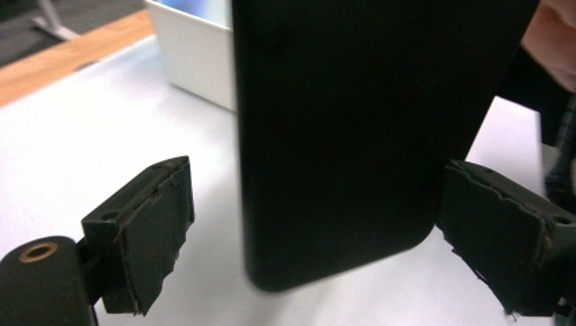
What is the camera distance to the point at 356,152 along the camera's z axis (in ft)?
0.30

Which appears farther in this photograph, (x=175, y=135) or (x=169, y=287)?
(x=175, y=135)

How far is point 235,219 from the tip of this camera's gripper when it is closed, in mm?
139

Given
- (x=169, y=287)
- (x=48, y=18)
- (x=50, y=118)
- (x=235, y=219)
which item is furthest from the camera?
(x=48, y=18)

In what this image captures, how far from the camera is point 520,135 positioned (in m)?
0.36

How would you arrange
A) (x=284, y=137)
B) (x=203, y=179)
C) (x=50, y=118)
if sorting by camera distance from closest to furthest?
(x=284, y=137) → (x=203, y=179) → (x=50, y=118)

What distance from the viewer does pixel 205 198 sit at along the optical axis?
245 millimetres

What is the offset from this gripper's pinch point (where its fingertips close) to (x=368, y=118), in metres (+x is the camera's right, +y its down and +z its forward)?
(0.015, -0.021, -0.024)

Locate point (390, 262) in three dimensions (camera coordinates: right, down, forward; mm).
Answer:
(81, 78, 231)

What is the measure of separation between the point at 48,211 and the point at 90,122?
0.320ft

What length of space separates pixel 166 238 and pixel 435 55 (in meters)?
0.09

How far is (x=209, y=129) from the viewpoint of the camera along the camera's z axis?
0.30m

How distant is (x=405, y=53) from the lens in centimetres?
8.9

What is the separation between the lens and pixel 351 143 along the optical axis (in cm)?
9.0

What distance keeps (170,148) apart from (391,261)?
0.22m

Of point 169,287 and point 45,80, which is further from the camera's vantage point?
point 45,80

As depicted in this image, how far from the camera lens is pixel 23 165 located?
0.24m

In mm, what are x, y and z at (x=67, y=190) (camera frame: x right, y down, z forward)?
(-177, 22, 234)

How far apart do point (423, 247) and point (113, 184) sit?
0.860 ft

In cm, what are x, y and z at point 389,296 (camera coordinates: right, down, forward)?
(7.4, 9.7, 21.4)

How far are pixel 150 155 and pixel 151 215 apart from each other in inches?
8.72

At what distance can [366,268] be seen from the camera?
0.740ft

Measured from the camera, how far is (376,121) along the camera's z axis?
9.0 cm

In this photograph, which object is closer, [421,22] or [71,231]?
[421,22]

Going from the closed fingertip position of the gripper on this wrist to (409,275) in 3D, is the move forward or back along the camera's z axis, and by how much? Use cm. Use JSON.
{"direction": "forward", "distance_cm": 11.3}

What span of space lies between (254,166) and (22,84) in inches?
15.50

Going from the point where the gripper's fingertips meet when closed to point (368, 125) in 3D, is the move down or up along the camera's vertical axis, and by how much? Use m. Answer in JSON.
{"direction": "up", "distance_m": 0.019}
